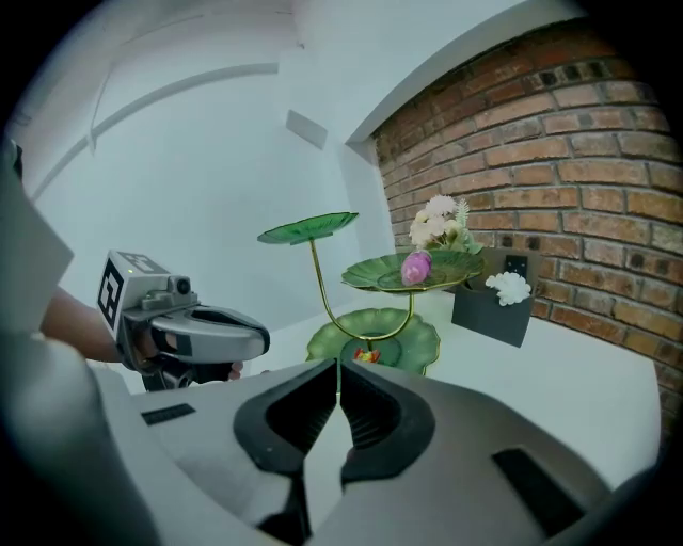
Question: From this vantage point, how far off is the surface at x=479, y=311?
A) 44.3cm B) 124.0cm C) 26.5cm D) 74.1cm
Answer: C)

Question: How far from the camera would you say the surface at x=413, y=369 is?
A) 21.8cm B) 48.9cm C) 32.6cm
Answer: A)

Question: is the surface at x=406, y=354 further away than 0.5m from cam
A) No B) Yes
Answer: A)

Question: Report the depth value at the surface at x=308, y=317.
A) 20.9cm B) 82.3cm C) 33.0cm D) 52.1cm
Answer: B)

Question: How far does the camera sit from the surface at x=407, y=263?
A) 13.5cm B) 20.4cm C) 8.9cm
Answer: B)

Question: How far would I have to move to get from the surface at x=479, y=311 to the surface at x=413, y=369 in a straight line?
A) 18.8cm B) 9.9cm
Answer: A)

